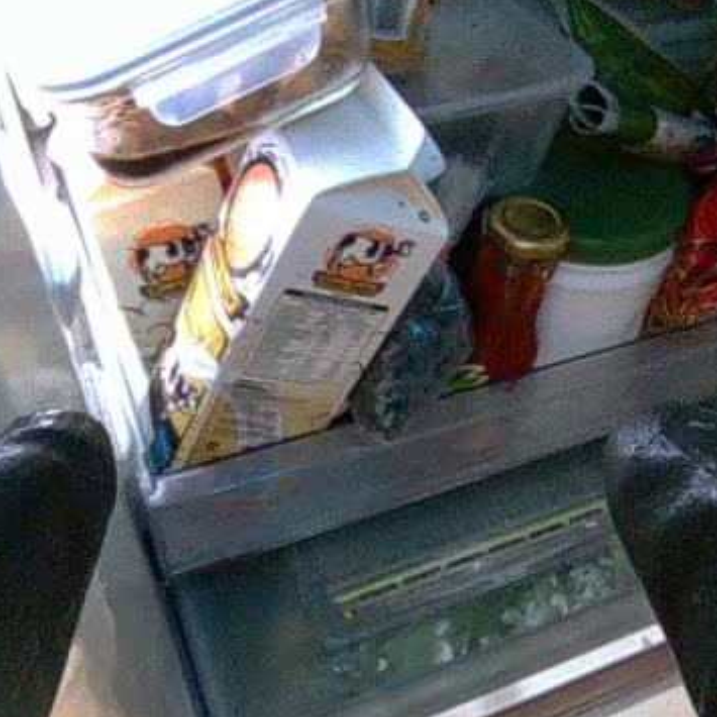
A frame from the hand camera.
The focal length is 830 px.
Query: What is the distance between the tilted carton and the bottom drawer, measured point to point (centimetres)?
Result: 24.4
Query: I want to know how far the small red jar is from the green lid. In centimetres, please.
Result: 6.9
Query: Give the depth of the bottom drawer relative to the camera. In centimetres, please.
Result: 48.1
